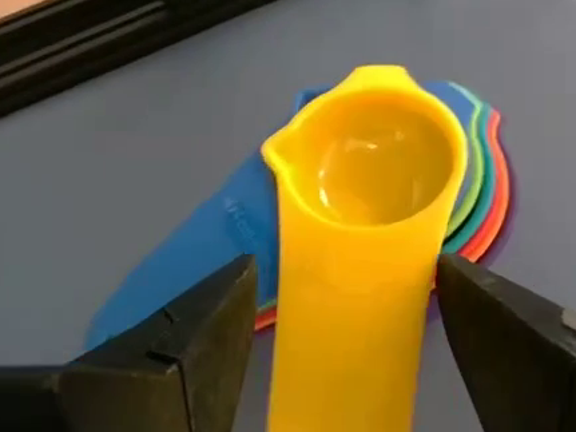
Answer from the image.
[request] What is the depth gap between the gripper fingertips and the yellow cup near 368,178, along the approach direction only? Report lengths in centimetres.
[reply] 3 centimetres
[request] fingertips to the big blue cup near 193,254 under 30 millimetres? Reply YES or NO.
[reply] NO
